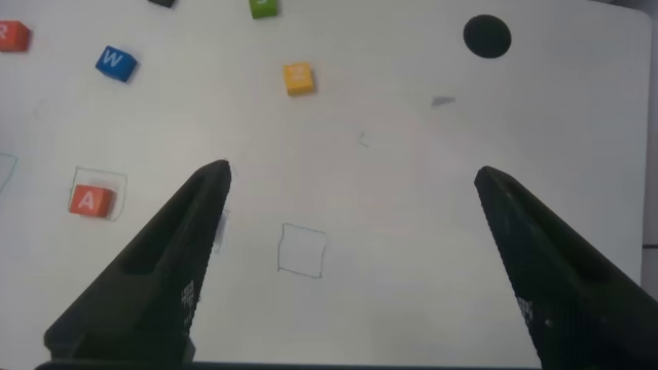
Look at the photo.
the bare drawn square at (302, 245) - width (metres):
0.047
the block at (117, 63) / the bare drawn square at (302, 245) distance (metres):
0.285
